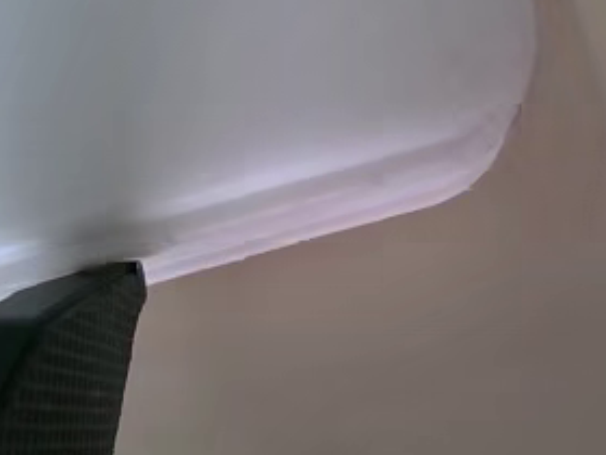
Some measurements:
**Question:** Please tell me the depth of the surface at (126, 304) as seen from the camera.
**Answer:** 3.4 inches or so.

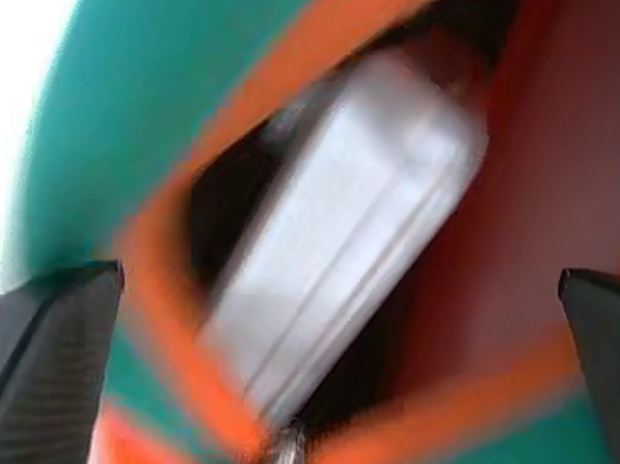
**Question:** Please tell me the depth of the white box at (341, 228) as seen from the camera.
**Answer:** 4.3 inches or so.

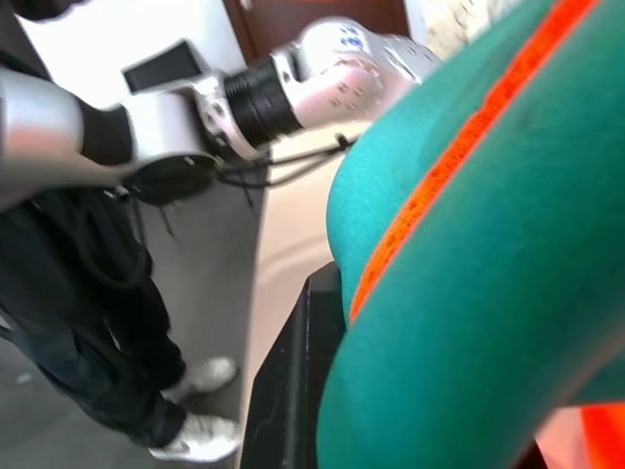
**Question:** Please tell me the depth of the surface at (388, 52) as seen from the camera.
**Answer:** 11.9 inches or so.

